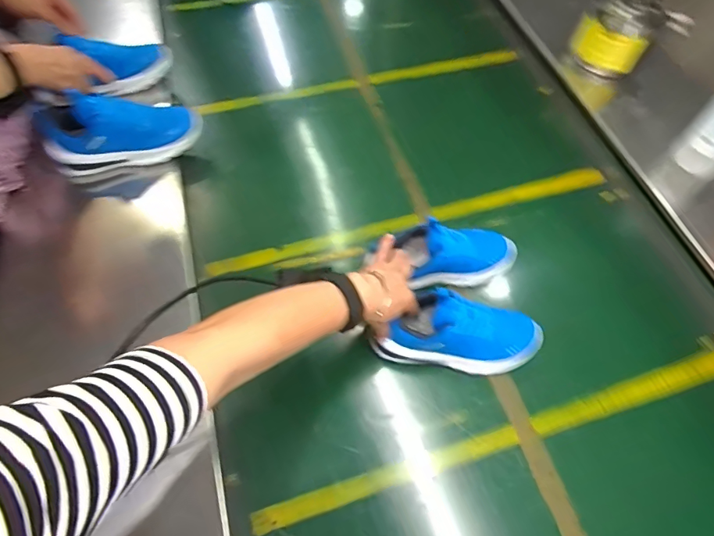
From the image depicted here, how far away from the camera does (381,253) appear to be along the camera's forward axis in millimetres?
563

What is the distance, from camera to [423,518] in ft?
1.71

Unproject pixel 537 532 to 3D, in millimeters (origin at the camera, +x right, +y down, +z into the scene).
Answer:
(214, 314, 528)

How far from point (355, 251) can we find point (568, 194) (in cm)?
39.0

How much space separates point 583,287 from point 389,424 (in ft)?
1.25

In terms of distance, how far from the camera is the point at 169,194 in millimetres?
720

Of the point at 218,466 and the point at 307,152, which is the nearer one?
the point at 218,466

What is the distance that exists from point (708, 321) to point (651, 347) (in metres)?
0.10

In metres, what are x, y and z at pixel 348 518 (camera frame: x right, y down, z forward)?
(-0.010, 0.291, 0.517)

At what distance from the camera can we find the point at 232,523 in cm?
51.0

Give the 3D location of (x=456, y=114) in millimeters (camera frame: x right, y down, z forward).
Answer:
(229, -353, 1022)

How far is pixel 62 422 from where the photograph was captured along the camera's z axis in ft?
0.77

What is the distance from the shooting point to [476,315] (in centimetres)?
56.4

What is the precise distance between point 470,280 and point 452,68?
0.52 meters

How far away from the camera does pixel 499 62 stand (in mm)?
941

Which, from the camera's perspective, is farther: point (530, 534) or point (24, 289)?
point (24, 289)

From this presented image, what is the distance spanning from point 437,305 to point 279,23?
846 millimetres

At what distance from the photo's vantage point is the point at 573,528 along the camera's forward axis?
531mm

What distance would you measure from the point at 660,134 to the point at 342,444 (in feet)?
2.99

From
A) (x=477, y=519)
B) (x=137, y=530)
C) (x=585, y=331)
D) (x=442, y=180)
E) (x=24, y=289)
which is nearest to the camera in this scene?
(x=137, y=530)

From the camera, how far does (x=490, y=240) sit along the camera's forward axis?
656mm

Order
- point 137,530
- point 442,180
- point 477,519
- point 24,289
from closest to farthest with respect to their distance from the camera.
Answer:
1. point 137,530
2. point 477,519
3. point 24,289
4. point 442,180
